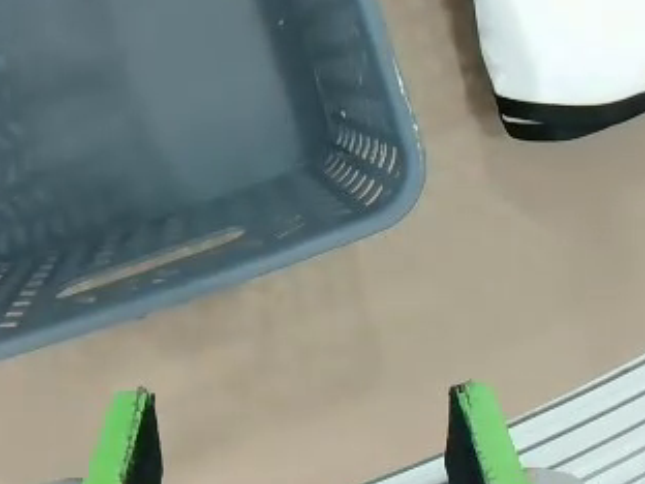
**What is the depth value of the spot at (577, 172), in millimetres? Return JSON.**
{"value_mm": 408}

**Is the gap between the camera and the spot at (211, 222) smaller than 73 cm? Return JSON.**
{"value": true}

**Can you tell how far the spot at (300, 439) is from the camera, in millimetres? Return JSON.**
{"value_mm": 419}

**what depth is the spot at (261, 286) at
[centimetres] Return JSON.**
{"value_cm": 39.6}

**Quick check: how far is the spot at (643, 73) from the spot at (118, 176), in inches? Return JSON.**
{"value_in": 10.3}

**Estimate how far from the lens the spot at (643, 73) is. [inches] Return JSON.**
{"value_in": 12.8}

